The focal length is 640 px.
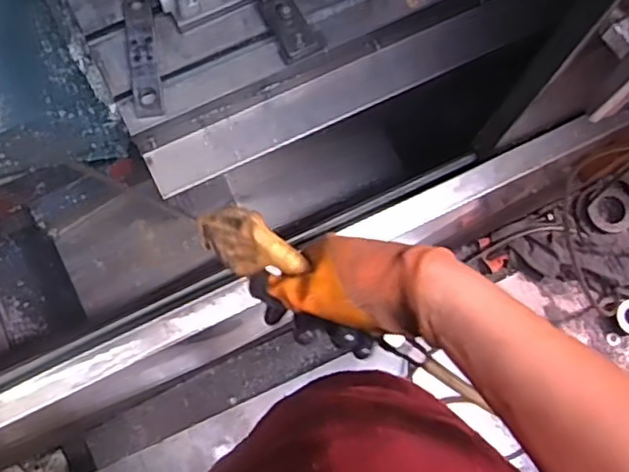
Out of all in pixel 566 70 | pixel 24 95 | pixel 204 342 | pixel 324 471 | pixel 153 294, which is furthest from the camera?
pixel 204 342

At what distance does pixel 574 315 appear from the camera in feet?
5.176

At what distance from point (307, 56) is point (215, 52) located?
0.458 feet

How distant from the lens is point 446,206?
98.8cm

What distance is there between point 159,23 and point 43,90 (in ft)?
0.865

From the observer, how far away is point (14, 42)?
1.101 metres

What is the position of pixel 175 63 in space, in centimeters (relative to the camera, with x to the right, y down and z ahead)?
(-20.7, -25.3, 95.3)

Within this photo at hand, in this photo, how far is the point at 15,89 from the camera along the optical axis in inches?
42.70

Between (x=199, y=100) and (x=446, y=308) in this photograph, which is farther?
(x=199, y=100)

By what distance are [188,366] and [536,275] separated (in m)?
0.888

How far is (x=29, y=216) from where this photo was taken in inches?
45.20

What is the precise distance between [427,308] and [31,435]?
144.3cm

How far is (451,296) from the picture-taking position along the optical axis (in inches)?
16.72

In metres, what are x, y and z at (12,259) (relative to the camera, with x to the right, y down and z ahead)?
(-0.659, 0.052, 1.374)

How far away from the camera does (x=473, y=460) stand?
42.5 centimetres

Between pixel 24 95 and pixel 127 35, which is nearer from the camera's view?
pixel 127 35

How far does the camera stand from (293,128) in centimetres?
102.5

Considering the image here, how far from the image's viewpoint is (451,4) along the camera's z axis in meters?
1.081

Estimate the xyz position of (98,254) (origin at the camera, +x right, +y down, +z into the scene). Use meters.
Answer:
(-0.409, 0.036, 1.198)

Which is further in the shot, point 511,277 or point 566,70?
point 511,277

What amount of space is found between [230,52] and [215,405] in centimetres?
90.7

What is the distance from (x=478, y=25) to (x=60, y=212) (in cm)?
79.8

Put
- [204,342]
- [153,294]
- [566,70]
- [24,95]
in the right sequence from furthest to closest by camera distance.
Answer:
1. [204,342]
2. [153,294]
3. [24,95]
4. [566,70]
